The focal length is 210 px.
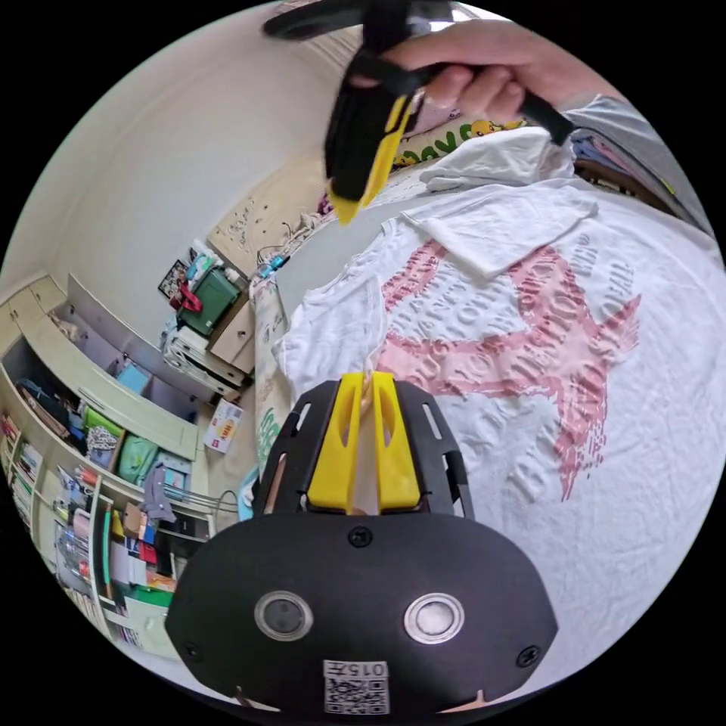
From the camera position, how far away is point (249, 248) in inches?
65.14

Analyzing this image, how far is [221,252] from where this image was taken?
1.57 m

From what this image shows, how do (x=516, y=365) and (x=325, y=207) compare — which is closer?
(x=516, y=365)

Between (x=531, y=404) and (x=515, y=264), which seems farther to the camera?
(x=515, y=264)

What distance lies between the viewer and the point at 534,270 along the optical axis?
170 mm

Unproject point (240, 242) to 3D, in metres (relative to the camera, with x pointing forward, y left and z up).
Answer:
(1.601, 1.192, 1.202)

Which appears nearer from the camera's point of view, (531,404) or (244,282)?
(531,404)

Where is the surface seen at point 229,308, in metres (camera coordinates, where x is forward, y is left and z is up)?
(1.642, 1.225, 0.538)

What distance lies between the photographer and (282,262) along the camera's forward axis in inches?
53.19

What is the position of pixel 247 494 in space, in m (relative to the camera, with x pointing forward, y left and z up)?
(0.638, 0.439, -0.469)

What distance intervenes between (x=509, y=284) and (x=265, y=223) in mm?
2214

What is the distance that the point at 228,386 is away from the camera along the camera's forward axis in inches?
70.03

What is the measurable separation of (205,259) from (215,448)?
164.1cm

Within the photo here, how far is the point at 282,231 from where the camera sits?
1.69m

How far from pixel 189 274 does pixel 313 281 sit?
169.4cm

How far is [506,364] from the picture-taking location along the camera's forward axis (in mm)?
147

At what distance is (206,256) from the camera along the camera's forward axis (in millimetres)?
1397

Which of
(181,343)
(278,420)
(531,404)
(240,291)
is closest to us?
(531,404)

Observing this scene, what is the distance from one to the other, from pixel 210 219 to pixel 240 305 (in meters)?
1.06

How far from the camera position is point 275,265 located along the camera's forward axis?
136.1 cm

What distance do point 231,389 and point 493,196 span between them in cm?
223.0

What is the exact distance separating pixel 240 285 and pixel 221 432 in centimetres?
133.7

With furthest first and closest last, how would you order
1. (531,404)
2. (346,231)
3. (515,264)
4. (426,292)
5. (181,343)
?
(181,343) → (346,231) → (426,292) → (515,264) → (531,404)
